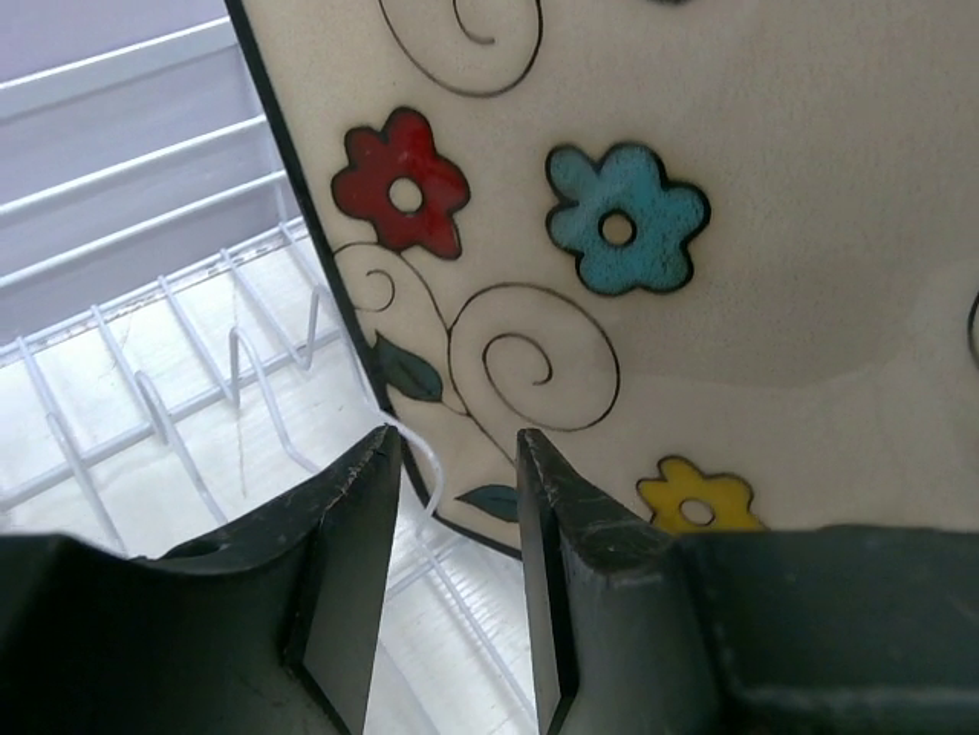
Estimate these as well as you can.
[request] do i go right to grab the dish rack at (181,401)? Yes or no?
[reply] no
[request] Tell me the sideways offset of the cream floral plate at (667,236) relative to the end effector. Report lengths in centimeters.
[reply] Approximately 4.1 centimeters to the right.
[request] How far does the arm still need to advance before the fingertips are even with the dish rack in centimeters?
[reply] Approximately 6.7 centimeters.
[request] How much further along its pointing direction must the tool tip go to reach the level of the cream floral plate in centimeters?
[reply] The cream floral plate is 1.0 centimeters ahead.
